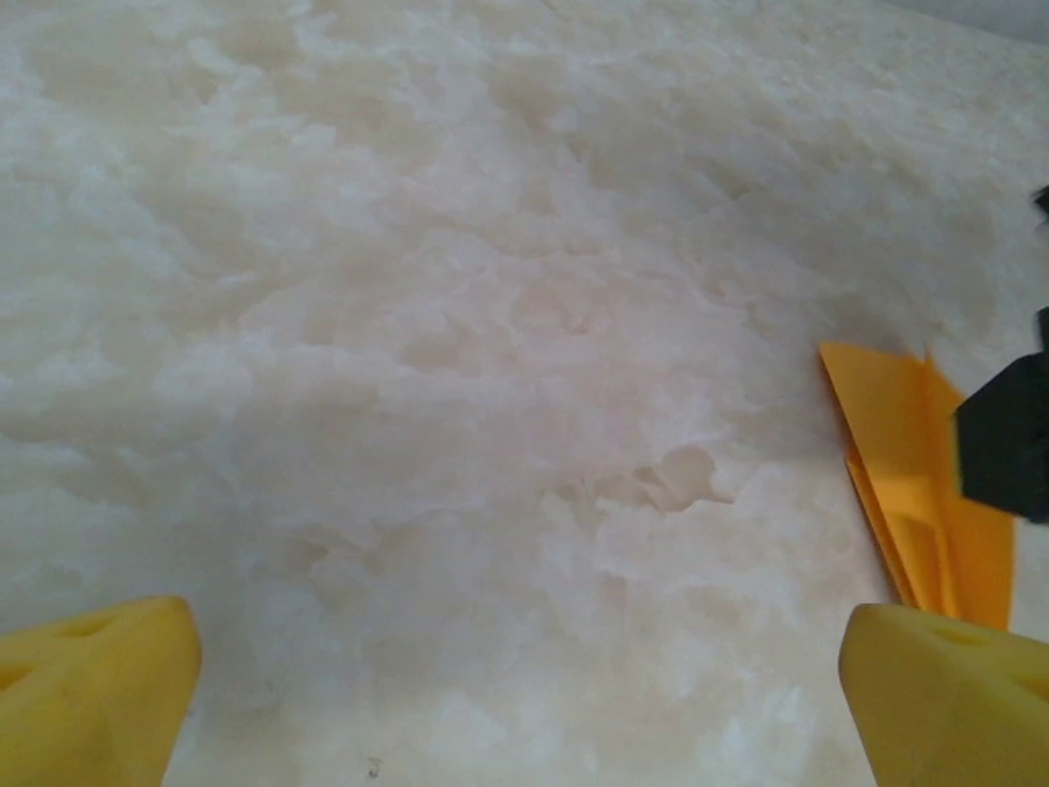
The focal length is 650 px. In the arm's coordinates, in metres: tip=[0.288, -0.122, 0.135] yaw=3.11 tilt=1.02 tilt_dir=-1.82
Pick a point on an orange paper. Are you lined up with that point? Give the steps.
Orange paper: at (944, 545)
Spot straight below the gripper: (378, 704)
Gap right in the picture ≈ 0.243 m
Gap up in the picture ≈ 0.073 m
Picture right, in the arm's axes = (cos(yaw), sin(yaw)) = (cos(3.11), sin(3.11)) = (-1.000, 0.032)
Picture up, in the arm's axes = (-sin(yaw), cos(yaw)) = (-0.032, -1.000)
Move = gap right × picture right + gap up × picture up = 0.243 × (-1.000, 0.032) + 0.073 × (-0.032, -1.000) = (-0.245, -0.065) m
Goal = tip + move = (0.288, -0.122) + (-0.245, -0.065) = (0.043, -0.187) m
Length of the move = √((-0.245)² + (-0.065)²) = 0.253 m
Lined up (within 0.02 m)? 0.253 ≥ 0.02, so no
